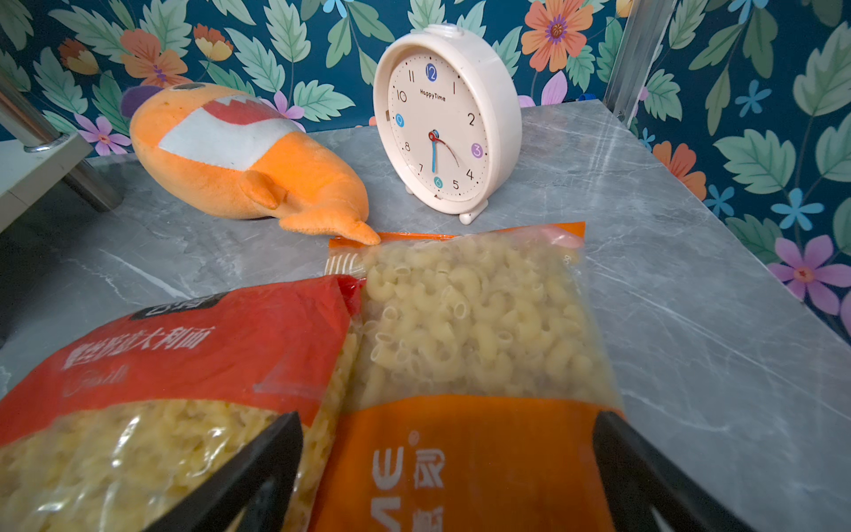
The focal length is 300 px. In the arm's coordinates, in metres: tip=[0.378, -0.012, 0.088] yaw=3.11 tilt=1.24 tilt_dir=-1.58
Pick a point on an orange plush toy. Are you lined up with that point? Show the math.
Orange plush toy: pixel (216, 146)
Spot straight below the gripper: (447, 445)
Offset right in the image ≈ -0.166 m
Offset up in the image ≈ 0.179 m
Image right, in the arm's axes = (cos(yaw), sin(yaw)) = (cos(3.11), sin(3.11)) = (-1.000, 0.032)
Image up, in the arm's axes = (-sin(yaw), cos(yaw)) = (-0.032, -1.000)
Move = offset right × image right + offset up × image up = -0.166 × (-1.000, 0.032) + 0.179 × (-0.032, -1.000) = (0.160, -0.184) m
New position = tip + move = (0.378, -0.012) + (0.160, -0.184) = (0.538, -0.196) m
Distance to move = √(0.160² + (-0.184)²) = 0.244 m
Lined up (within 0.02 m)? 0.244 ≥ 0.02, so no
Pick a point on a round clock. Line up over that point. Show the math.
Round clock: pixel (444, 95)
Spot straight below the gripper: (447, 445)
Offset right in the image ≈ 0.004 m
Offset up in the image ≈ 0.189 m
Image right, in the arm's axes = (cos(yaw), sin(yaw)) = (cos(3.11), sin(3.11)) = (-1.000, 0.032)
Image up, in the arm's axes = (-sin(yaw), cos(yaw)) = (-0.032, -1.000)
Move = offset right × image right + offset up × image up = 0.004 × (-1.000, 0.032) + 0.189 × (-0.032, -1.000) = (-0.010, -0.189) m
New position = tip + move = (0.378, -0.012) + (-0.010, -0.189) = (0.368, -0.201) m
Distance to move = √((-0.010)² + (-0.189)²) = 0.189 m
Already lined up (within 0.02 m)? 0.189 ≥ 0.02, so no
